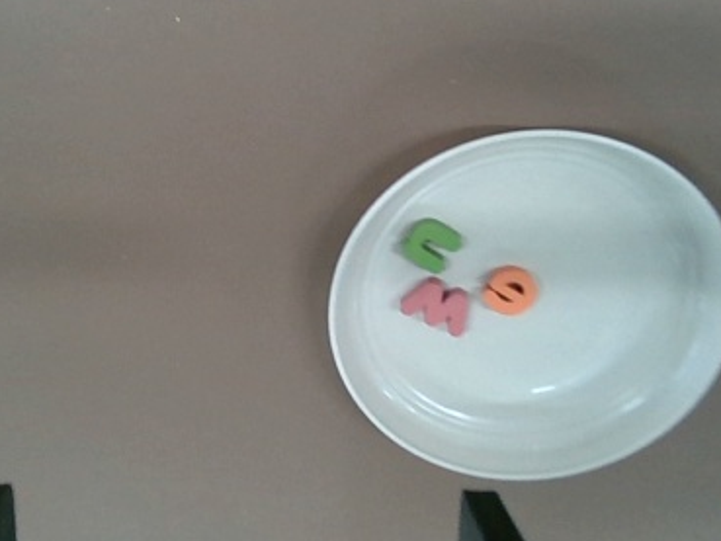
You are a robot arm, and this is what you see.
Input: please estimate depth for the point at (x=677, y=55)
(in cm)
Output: Approximately 35.0 centimetres.
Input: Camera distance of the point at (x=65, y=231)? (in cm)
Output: Approximately 39.5 centimetres.
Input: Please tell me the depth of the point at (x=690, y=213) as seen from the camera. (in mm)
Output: Approximately 365 millimetres.
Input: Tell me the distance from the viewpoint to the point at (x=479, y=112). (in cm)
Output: Approximately 36.4 centimetres.
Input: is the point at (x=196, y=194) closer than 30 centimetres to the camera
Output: No.
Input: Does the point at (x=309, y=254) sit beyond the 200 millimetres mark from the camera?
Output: Yes.
